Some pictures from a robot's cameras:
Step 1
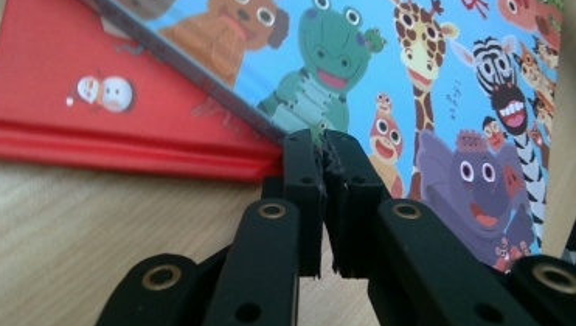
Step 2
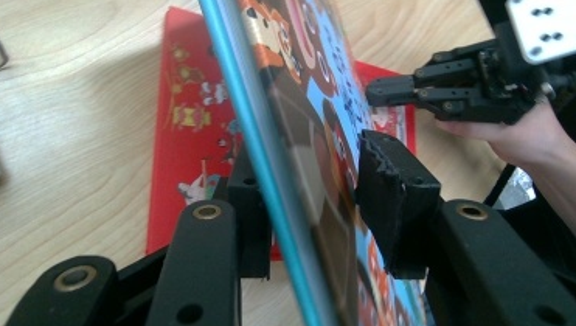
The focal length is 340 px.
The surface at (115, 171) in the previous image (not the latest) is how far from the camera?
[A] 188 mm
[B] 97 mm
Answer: B
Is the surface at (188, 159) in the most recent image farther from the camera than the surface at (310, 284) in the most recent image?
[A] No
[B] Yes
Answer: B
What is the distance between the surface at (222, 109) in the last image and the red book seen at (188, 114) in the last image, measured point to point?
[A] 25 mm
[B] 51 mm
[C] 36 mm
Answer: A
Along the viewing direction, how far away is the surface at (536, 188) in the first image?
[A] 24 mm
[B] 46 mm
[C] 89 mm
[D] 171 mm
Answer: D
